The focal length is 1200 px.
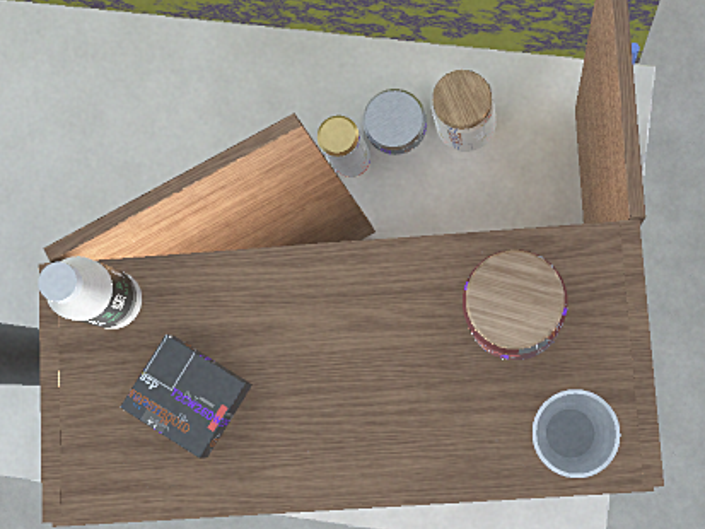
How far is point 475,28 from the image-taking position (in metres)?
2.048

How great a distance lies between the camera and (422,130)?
5.253 feet

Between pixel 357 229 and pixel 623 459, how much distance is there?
64.2cm

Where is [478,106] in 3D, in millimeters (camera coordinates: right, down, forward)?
(158, -198, 1497)

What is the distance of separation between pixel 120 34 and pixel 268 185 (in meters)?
0.636

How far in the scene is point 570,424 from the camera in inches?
38.94

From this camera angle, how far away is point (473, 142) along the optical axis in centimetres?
157.1

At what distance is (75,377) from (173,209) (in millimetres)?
173

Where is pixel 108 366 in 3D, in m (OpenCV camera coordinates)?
(-0.210, 0.087, 1.052)

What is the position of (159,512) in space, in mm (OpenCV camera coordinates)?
(-162, 209, 1029)

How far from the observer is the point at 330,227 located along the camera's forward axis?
4.818 feet

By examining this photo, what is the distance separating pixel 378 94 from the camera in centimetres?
161.5

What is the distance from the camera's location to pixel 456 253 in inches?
40.36

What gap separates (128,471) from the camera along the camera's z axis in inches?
40.84

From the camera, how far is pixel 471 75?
59.19 inches
